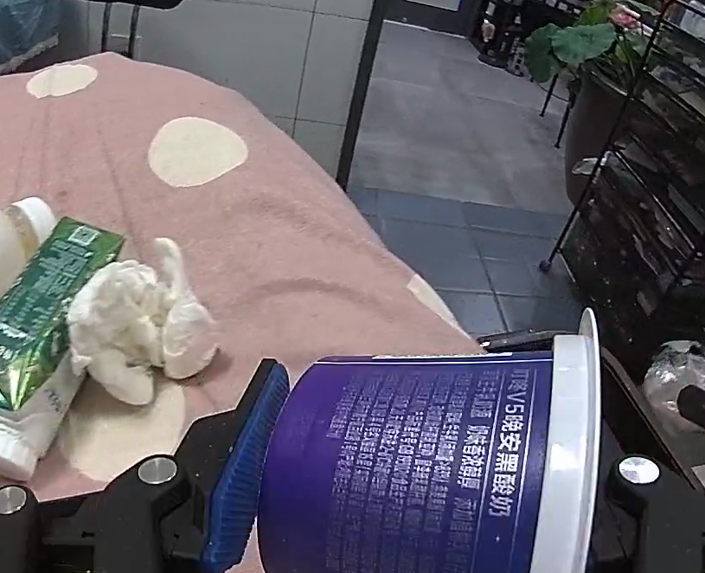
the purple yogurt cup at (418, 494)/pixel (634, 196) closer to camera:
the purple yogurt cup at (418, 494)
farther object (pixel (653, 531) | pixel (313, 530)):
pixel (313, 530)
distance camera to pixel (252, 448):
3.8 inches
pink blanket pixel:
(262, 191)
